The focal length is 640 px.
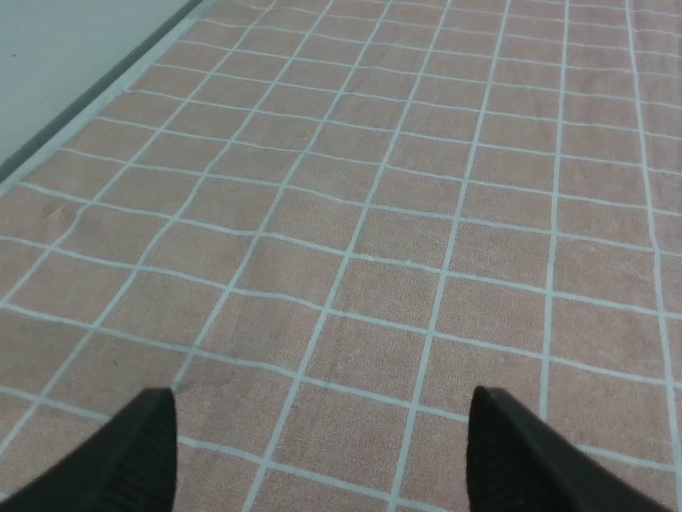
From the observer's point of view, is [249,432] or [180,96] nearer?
[249,432]

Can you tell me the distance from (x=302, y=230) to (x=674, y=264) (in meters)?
0.180

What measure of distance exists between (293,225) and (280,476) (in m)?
0.140

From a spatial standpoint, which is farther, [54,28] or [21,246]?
[54,28]

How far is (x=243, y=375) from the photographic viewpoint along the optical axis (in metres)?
0.260

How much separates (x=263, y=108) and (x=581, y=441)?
0.279 m

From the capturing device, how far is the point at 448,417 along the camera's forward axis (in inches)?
9.81

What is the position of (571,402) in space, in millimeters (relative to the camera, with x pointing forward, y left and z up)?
(257, -90, -57)

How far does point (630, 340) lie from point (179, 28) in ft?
1.328

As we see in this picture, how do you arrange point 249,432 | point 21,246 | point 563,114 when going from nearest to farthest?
1. point 249,432
2. point 21,246
3. point 563,114

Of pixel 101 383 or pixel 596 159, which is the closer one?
pixel 101 383

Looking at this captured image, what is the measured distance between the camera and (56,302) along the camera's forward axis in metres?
0.287

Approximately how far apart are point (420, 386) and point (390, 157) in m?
0.164

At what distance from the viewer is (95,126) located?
39.8cm

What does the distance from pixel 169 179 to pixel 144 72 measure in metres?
0.137

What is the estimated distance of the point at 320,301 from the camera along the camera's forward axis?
293 millimetres

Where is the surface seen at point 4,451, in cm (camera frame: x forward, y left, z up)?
(23.1, 12.5, -7.3)

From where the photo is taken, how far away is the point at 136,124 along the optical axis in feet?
1.319

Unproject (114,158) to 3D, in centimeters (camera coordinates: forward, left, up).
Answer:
(37.3, 13.4, 5.7)

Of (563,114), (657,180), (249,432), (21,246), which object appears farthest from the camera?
(563,114)

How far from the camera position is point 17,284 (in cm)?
29.5

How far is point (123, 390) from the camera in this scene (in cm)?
25.3

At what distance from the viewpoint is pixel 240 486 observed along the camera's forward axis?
0.738ft
